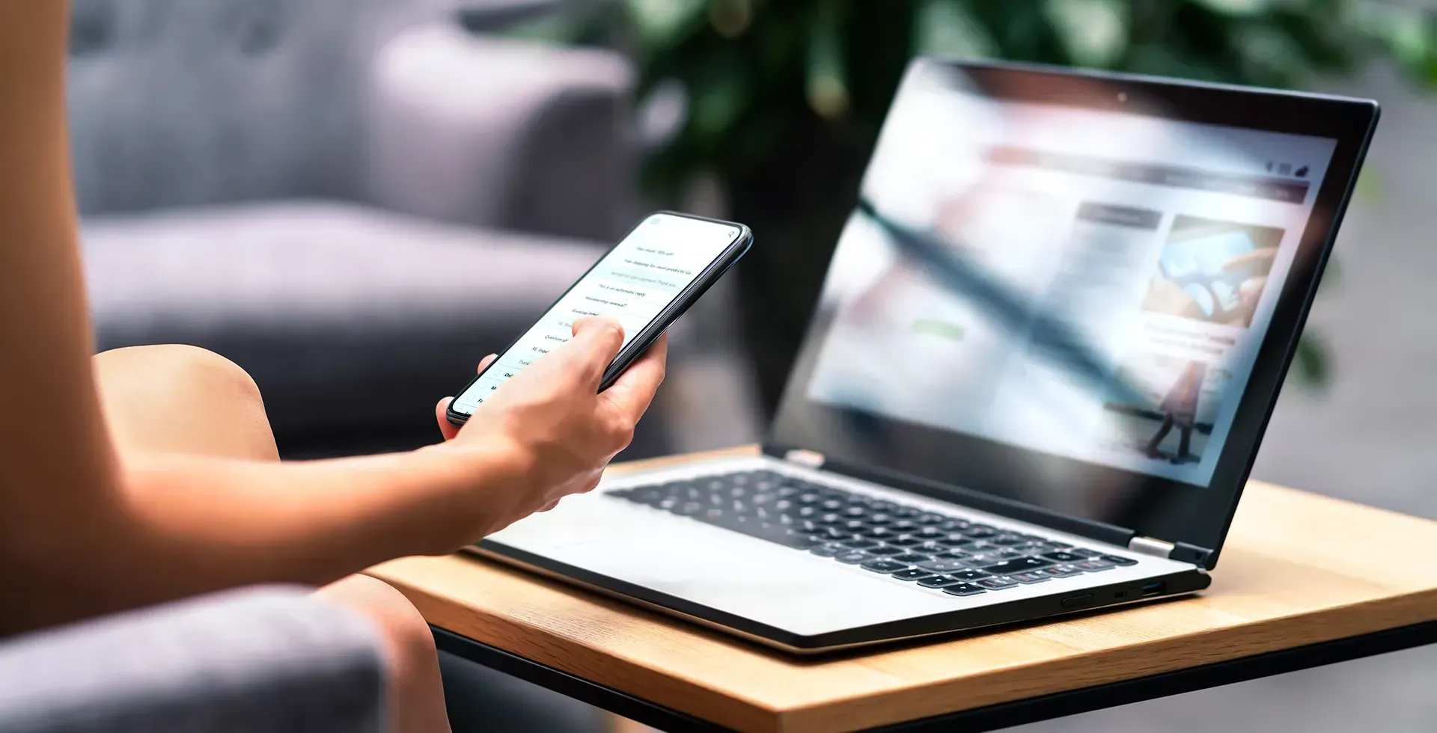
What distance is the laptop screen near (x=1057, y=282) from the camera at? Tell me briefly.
Looks like 108.7 cm.
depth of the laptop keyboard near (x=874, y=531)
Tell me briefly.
Depth: 100.6 cm.
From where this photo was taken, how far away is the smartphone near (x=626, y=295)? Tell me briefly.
Roughly 97.3 cm from the viewpoint.
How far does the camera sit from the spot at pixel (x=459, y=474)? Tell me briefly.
About 80.2 cm from the camera.
